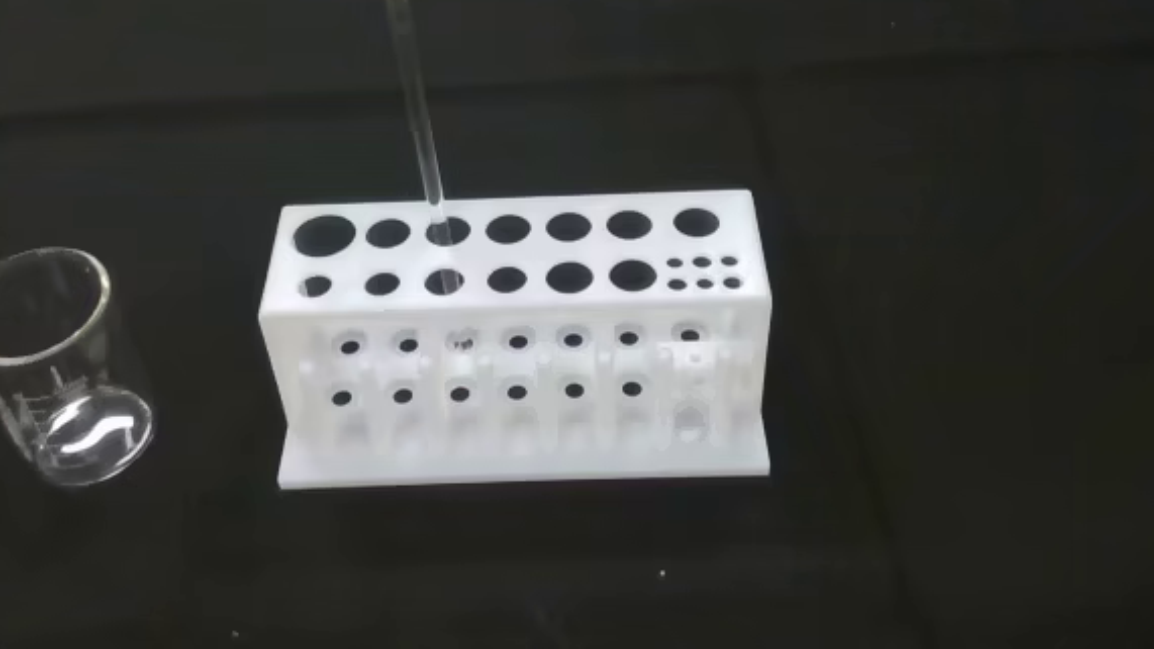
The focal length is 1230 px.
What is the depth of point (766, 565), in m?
0.547
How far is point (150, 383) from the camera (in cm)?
63.6
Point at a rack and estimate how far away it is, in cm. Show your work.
Location: (516, 356)
Opposite edges: (268, 346), (769, 332)
Apparent span = sqrt((769 - 268)**2 + (346 - 332)**2) = 501 px
Real span ~ 22.7 cm
Depth = focal length * real span / apparent span = 1230 * 22.7 / 501 = 55.7 cm
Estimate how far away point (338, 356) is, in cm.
56.3
